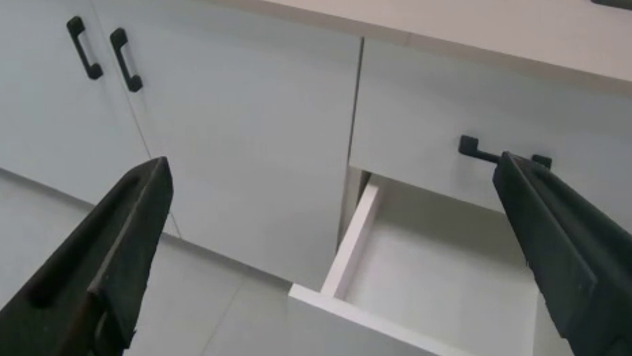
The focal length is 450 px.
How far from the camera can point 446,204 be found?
79.7 cm

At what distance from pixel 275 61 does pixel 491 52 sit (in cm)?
23.8

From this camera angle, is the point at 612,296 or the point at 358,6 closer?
the point at 612,296

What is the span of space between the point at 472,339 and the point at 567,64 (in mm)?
421

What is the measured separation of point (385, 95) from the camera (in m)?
0.509

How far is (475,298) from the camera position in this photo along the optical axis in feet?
2.267

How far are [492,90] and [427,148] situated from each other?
0.115 meters

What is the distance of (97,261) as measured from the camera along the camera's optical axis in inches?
3.39

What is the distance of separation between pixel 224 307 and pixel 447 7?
767 mm

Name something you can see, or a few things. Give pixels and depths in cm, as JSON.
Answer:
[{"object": "pulled-out white drawer", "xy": [341, 262], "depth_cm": 60.8}]

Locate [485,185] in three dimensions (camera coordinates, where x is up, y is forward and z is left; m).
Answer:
(-0.010, 0.561, -0.210)

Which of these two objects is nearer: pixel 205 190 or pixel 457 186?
pixel 457 186

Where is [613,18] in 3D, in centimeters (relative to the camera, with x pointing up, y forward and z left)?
(16.3, 46.3, -30.3)

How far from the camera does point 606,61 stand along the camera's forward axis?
0.407 m

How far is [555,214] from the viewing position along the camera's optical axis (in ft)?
0.339

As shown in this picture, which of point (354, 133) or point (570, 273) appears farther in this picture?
point (354, 133)

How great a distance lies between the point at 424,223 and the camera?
0.769 meters

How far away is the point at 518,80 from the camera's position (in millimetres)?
436
